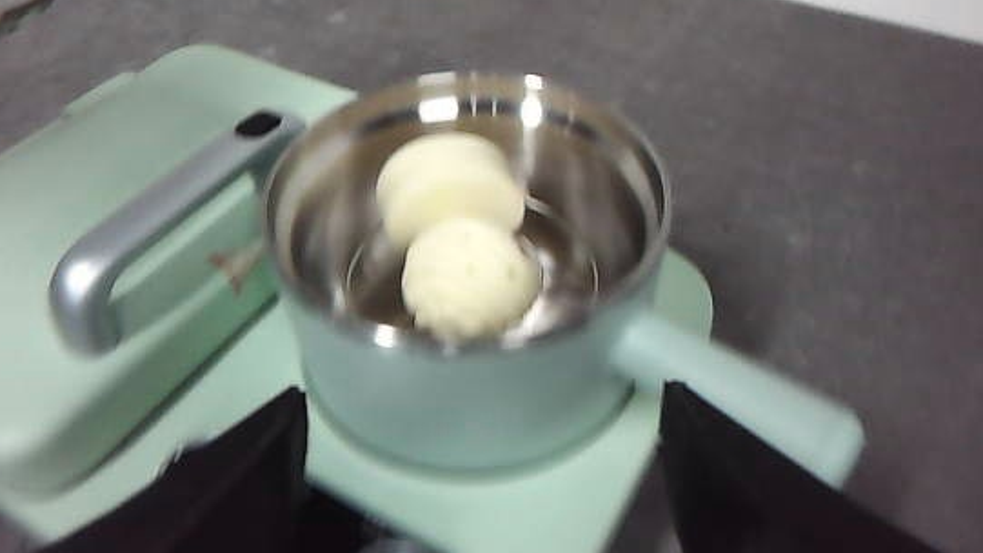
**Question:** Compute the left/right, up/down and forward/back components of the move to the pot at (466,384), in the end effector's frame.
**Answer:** left by 0.5 cm, down by 7.9 cm and forward by 13.0 cm

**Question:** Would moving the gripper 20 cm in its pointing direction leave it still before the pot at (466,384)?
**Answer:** nope

